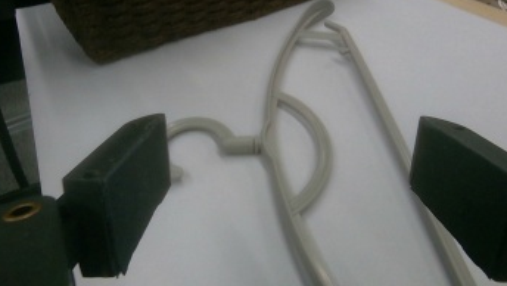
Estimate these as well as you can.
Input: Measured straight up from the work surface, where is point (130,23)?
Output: 3.6 centimeters.
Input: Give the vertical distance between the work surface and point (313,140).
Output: 0.0 centimeters.
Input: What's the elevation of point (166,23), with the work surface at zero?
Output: 2.5 centimeters.
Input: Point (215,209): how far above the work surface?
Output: 0.0 centimeters.
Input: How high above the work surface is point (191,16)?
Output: 2.5 centimeters.
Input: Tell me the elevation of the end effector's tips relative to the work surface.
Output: 10.8 centimeters.
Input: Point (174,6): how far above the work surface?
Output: 4.1 centimeters.
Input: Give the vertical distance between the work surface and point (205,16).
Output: 2.0 centimeters.
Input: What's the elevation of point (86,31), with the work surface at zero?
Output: 3.9 centimeters.
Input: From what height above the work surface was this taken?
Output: 18.9 centimeters.
